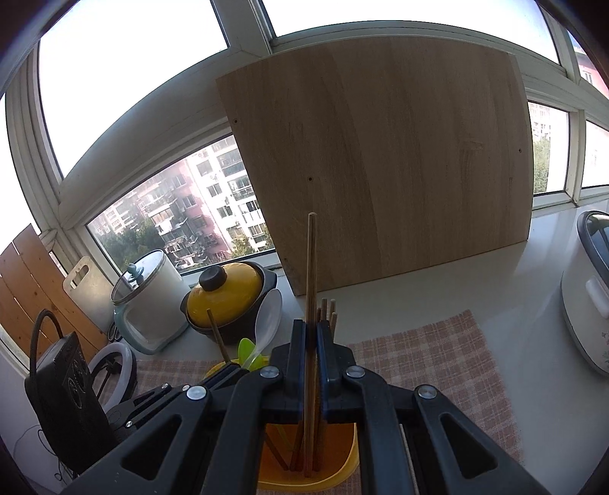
how far is the spot at pixel (335,354) from the spot at pixel (500,280) in real life
[centimetres]

Around 41.1 centimetres, point to point.

Does the spot at pixel (500,280) sit beyond the 20 centimetres mark from the camera?

yes

depth of the spot at pixel (382,228)
[centimetres]

37.1 centimetres.

Camera-to-spot at pixel (440,201) range, in centimetres?

33.8 centimetres.

How far away from the viewer does the spot at pixel (296,74) sit, in centimetres?

Close to 24.9 centimetres.

Kindly provide the distance between the spot at pixel (198,270) and the spot at pixel (440,201). [centimetres]

Close to 59.1 centimetres.

Find the depth of the spot at pixel (335,354). [centimetres]

9.5 centimetres, roughly.

Which is closest to the camera between the spot at pixel (436,312) and the spot at pixel (198,270)?

Going with the spot at pixel (436,312).

